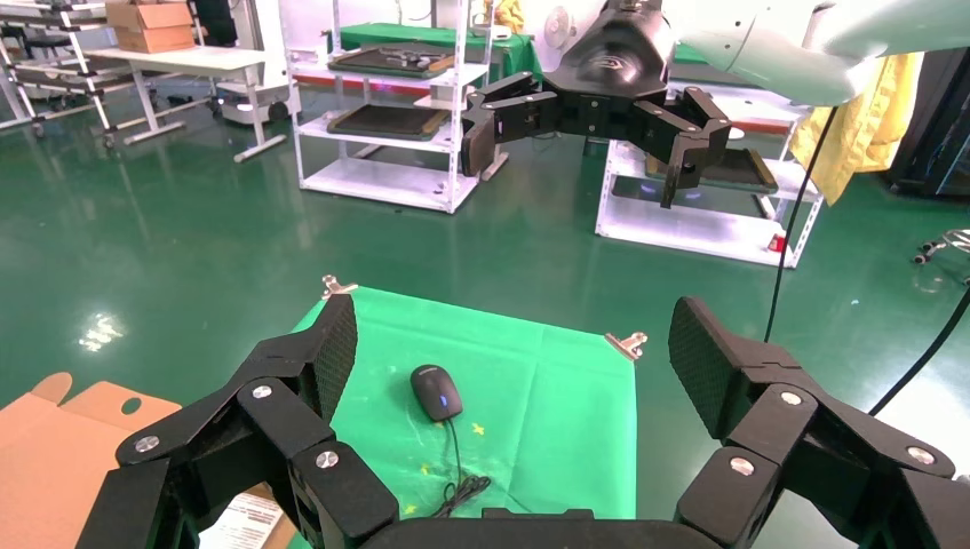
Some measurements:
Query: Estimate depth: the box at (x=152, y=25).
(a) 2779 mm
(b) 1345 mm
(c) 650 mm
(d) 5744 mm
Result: a
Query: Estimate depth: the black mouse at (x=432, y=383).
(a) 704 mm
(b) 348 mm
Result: a
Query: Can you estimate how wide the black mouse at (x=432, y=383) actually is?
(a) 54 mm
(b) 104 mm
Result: a
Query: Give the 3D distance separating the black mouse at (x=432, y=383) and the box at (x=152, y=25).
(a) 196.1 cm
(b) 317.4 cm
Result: b
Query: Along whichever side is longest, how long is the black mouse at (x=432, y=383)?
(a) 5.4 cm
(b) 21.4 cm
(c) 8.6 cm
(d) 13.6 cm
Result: c
